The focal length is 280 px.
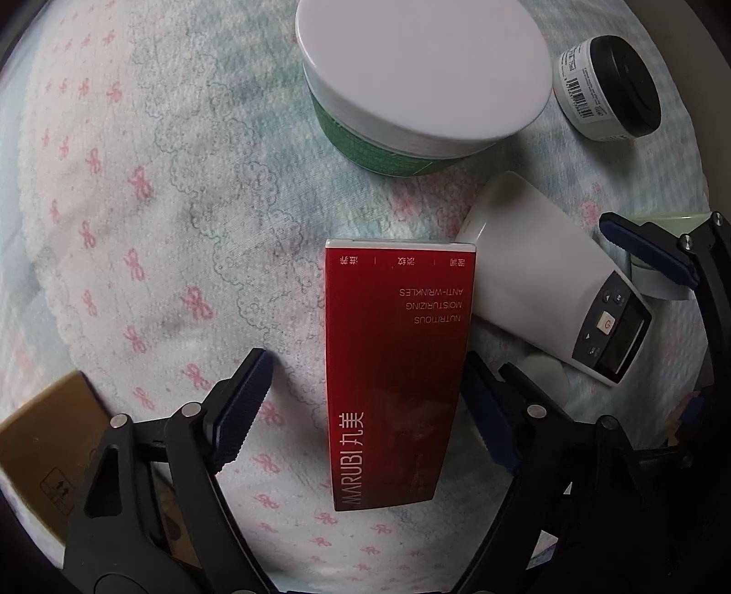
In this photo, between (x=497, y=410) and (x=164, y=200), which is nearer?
(x=497, y=410)

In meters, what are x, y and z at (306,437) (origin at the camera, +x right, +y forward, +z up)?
(-0.037, 0.157, -0.092)

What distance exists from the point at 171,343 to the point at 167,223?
0.221 feet

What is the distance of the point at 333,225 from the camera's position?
0.446ft

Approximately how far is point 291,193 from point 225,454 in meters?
0.12

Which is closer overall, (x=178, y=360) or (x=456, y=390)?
(x=456, y=390)

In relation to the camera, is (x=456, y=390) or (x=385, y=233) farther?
(x=385, y=233)

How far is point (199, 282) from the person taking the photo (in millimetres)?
130

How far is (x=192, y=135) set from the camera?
11.1 centimetres

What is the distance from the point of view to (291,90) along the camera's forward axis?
0.12 metres

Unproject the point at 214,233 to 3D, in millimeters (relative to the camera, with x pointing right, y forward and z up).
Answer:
(-77, 127, 30)

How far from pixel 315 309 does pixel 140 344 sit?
0.11m

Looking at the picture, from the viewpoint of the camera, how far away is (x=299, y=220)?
134 mm

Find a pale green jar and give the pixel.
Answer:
(646, 269)

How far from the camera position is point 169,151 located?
10.9cm

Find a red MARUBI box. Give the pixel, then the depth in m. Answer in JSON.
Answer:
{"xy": [395, 375], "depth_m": 0.107}

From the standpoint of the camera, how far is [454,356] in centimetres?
10.7

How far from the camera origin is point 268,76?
114mm

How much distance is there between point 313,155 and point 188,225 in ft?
0.24
